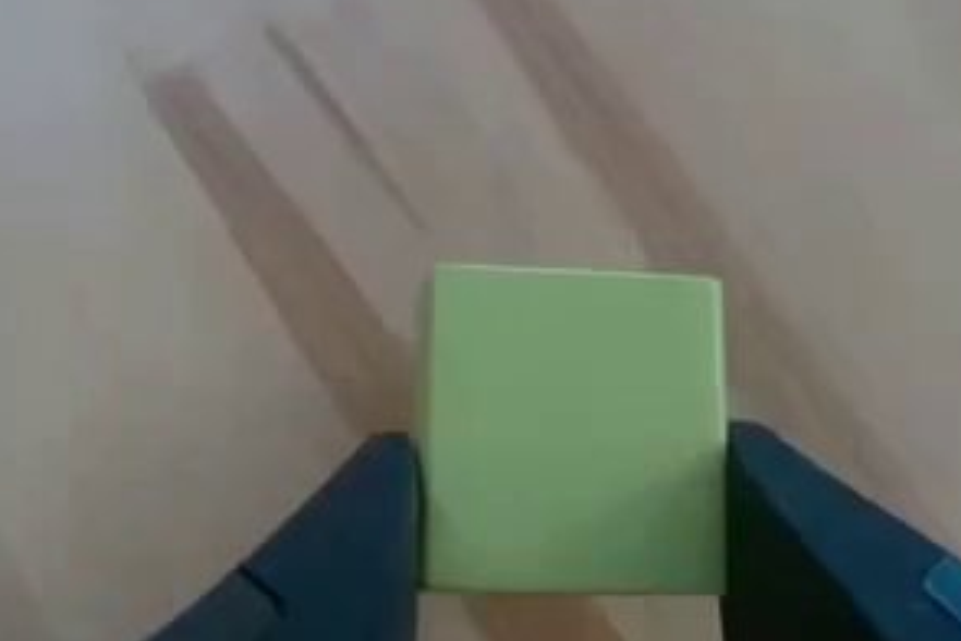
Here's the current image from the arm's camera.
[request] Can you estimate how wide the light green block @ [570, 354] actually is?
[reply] My estimate is 0.028 m.
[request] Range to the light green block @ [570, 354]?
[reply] That's 0.101 m.
